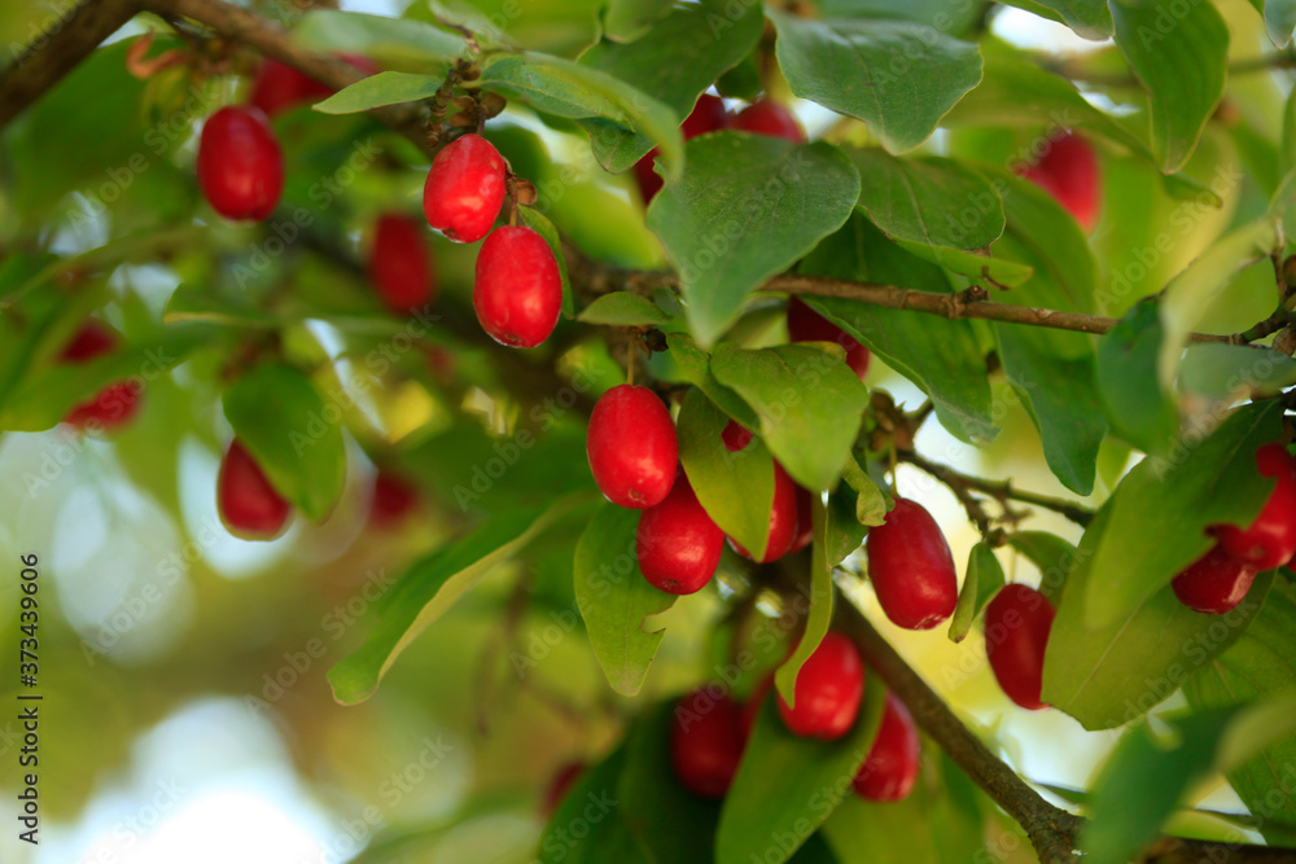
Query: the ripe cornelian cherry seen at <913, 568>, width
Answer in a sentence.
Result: It's about 1.1 cm across.
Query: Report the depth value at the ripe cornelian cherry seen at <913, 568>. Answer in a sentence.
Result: It's roughly 19.4 cm from the lens.
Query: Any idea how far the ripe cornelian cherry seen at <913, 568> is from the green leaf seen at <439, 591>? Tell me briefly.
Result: 6.2 cm or so.
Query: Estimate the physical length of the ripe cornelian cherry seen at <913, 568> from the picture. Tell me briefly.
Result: Roughly 1.7 cm.
